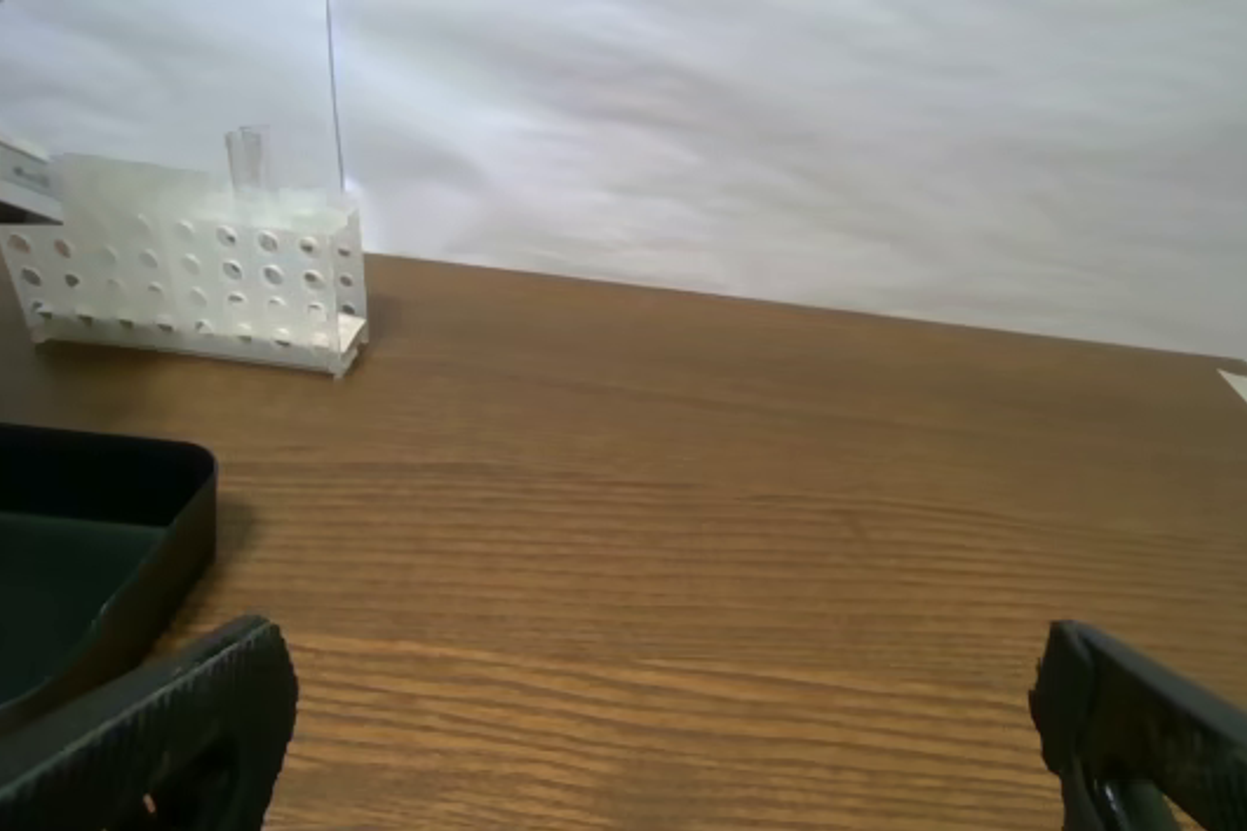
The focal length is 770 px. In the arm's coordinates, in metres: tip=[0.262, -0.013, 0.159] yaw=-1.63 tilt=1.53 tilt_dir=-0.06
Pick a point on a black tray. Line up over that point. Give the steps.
Black tray: pixel (36, 559)
Spot straight below the gripper: below the image
Offset right in the image ~ -0.237 m
Offset up in the image ~ 0.162 m
Image right, in the arm's axes = (cos(yaw), sin(yaw)) = (cos(-1.63), sin(-1.63)) = (-0.059, -0.998)
Image up, in the arm's axes = (-sin(yaw), cos(yaw)) = (0.998, -0.059)
Move = offset right * image right + offset up * image up = -0.237 * (-0.059, -0.998) + 0.162 * (0.998, -0.059) = (0.176, 0.227) m
Goal = tip + move = (0.262, -0.013) + (0.176, 0.227) = (0.438, 0.214) m
Distance to move = sqrt(0.176**2 + 0.227**2) = 0.287 m
Lined up to begin with (within 0.02 m)? 0.287 >= 0.02, so no
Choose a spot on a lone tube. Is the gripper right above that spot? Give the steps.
Lone tube: pixel (247, 156)
Spot straight below the gripper: below the image
Offset right in the image ~ -0.235 m
Offset up in the image ~ 0.366 m
Image right, in the arm's axes = (cos(yaw), sin(yaw)) = (cos(-1.63), sin(-1.63)) = (-0.059, -0.998)
Image up, in the arm's axes = (-sin(yaw), cos(yaw)) = (0.998, -0.059)
Move = offset right * image right + offset up * image up = -0.235 * (-0.059, -0.998) + 0.366 * (0.998, -0.059) = (0.379, 0.213) m
Goal = tip + move = (0.262, -0.013) + (0.379, 0.213) = (0.641, 0.200) m
Distance to move = sqrt(0.379**2 + 0.213**2) = 0.435 m
Lined up (within 0.02 m)? 0.435 >= 0.02, so no
